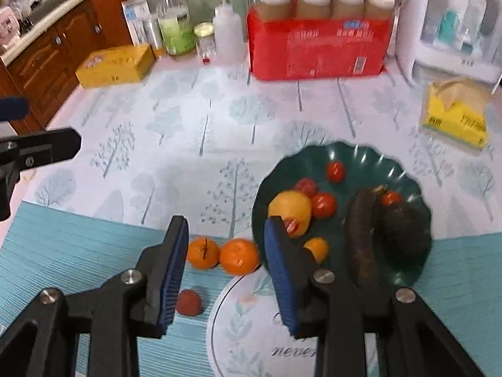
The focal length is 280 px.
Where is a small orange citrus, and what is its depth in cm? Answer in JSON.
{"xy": [238, 255], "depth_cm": 29.4}
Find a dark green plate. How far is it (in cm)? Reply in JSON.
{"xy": [370, 169], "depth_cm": 36.5}
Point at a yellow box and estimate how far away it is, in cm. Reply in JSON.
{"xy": [127, 64], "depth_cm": 58.5}
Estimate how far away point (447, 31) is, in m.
0.41
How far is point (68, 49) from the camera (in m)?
1.44
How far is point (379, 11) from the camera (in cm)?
39.8
